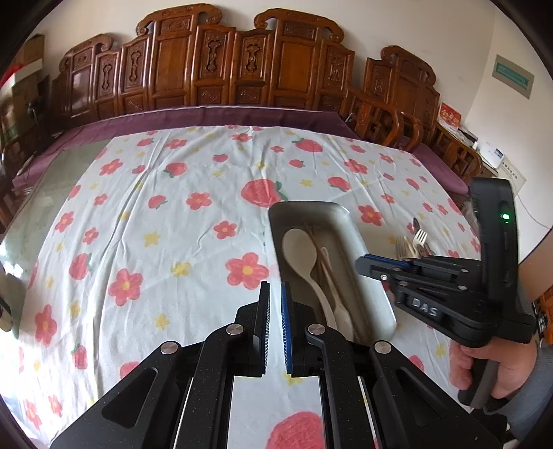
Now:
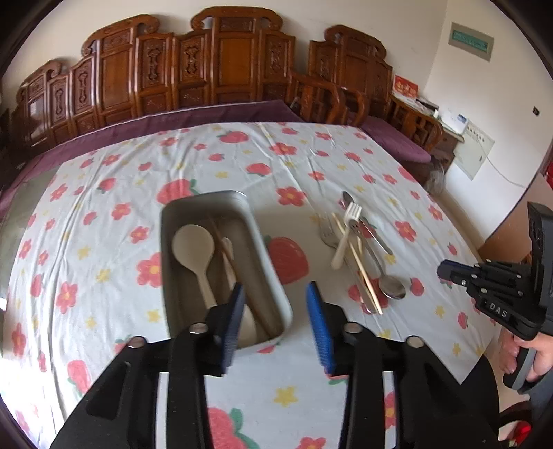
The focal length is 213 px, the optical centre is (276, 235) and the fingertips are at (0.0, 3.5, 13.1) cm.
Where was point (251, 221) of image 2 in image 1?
[351, 235]
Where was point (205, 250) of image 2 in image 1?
[310, 258]
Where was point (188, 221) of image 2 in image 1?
[291, 225]
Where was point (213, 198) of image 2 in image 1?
[314, 207]
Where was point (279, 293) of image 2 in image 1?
[382, 304]
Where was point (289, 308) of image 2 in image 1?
[394, 317]
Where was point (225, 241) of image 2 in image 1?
[323, 250]
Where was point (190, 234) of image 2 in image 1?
[298, 239]
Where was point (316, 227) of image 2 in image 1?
[394, 248]
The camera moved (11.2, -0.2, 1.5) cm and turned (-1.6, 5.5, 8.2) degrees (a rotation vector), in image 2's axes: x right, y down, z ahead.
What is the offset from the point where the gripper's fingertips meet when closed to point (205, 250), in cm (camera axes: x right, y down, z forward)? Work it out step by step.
In image 1: (310, 258)
Lens distortion: small
With the camera's turn undone = (310, 258) rotated by (1.6, -5.5, -8.2) degrees = (292, 248)
Shift in x = 292 - 205 = 87 px
Pixels from centre = 292 - 276 = 16 px
Depth = (focal length * move right - pixels from centre * move ahead) / shift = (213 * 11.2 - 16 * 1.5) / 87 = (2385.6 - 24) / 87 = 2361.6 / 87 = 27.1 cm
Right of the camera ≈ -9.4 cm
Down from the camera ≈ 2.1 cm
From the fingertips = (right, down, depth) - fingertips = (-9.4, 2.1, 27.1) - (0.0, 3.5, 13.1) = (-9.4, -1.4, 14.0) cm
Would the fingertips close on that exact spot? no
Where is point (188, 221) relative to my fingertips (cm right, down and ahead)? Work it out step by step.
In image 1: (291, 225)
Lens distortion: small
With the camera's turn undone = (291, 225) rotated by (1.6, -5.5, -8.2) degrees = (269, 218)
Shift in x = 269 - 188 = 81 px
Pixels from centre = 269 - 276 = -7 px
Depth = (focal length * move right - pixels from centre * move ahead) / shift = (213 * 11.2 - (-7) * 1.5) / 81 = (2385.6 - (-10.5)) / 81 = 2396.1 / 81 = 29.6 cm
Right of the camera ≈ -13.0 cm
Down from the camera ≈ -2.1 cm
From the fingertips = (right, down, depth) - fingertips = (-13.0, -2.1, 29.6) - (0.0, 3.5, 13.1) = (-13.0, -5.6, 16.5) cm
Would the fingertips close on that exact spot? no
